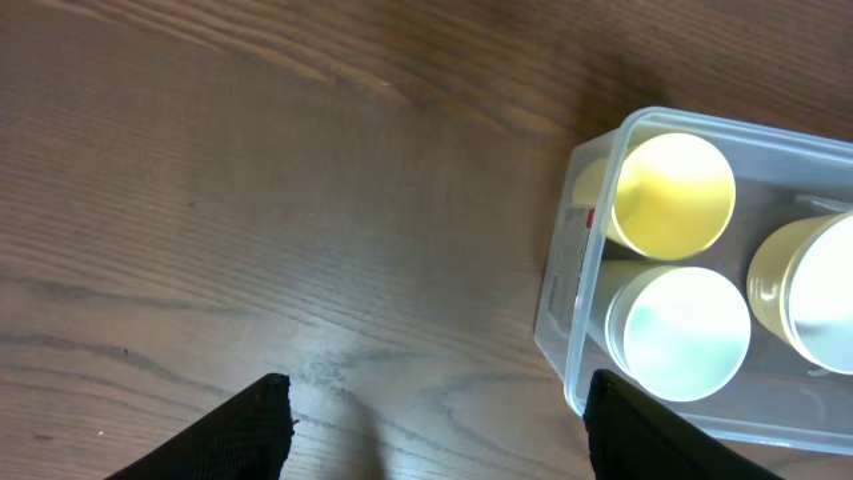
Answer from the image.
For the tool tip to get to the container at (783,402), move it 310 mm right, 220 mm down and 205 mm forward.
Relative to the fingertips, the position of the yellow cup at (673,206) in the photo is higher.
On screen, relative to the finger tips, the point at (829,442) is lower.
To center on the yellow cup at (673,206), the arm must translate right.
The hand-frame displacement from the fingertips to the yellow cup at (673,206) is 168 mm right, 37 mm down and 206 mm forward.
